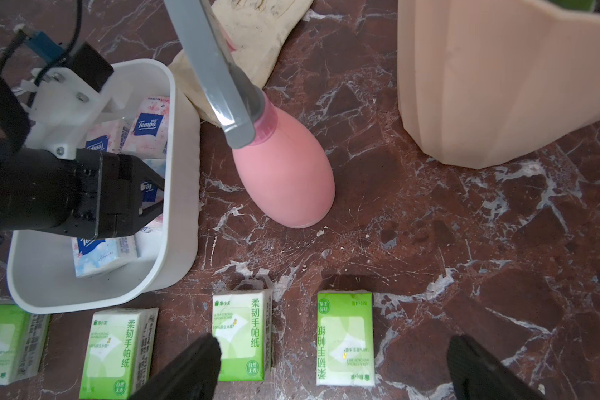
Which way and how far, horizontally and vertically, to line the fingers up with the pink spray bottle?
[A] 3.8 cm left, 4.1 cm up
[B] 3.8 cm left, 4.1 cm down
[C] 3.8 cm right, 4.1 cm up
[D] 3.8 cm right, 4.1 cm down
A
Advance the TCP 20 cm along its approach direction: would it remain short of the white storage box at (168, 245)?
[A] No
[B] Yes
A
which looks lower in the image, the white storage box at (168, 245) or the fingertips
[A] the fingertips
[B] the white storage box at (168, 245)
A
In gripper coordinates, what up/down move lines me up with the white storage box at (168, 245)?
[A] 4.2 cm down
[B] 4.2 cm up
A
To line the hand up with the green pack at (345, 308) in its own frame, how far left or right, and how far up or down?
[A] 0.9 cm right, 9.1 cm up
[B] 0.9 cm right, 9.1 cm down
B
